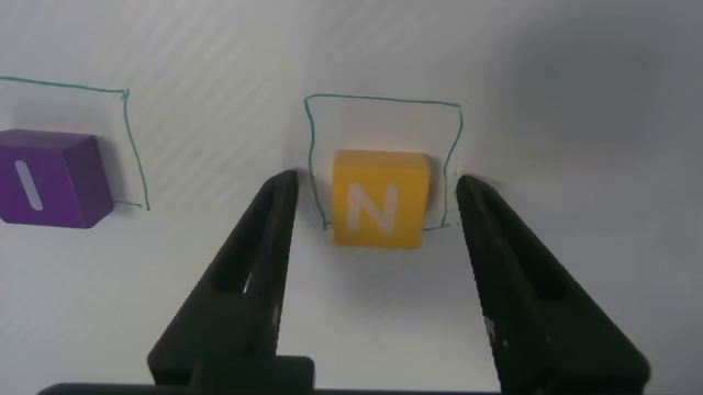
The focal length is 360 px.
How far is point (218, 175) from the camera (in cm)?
12.6
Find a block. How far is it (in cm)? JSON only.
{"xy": [55, 190], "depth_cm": 11.3}
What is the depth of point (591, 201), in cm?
12.6
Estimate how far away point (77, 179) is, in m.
0.114
